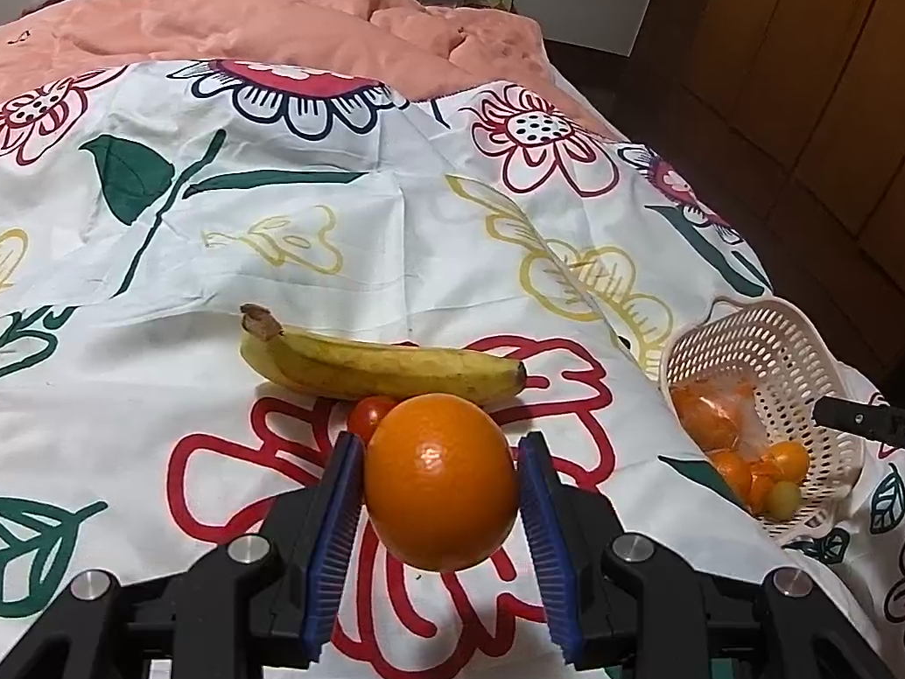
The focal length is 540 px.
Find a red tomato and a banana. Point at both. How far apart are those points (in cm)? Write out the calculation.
Red tomato: pixel (361, 409), depth ~ 22.1 cm
Banana: pixel (303, 361), depth ~ 21.4 cm
Gap across the image ~ 3.1 cm
Depth gap = 22.1 - 21.4 = 0.7 cm
Distance = sqrt(gap across the image**2 + depth gap**2) = sqrt(3.1**2 + 0.7**2) = 3.2 cm
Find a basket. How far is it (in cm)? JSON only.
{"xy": [770, 342], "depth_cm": 38.0}
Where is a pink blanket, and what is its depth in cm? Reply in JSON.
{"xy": [356, 26], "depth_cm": 73.8}
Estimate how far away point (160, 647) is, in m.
0.063
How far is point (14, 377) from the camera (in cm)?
17.5
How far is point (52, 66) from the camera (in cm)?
68.1
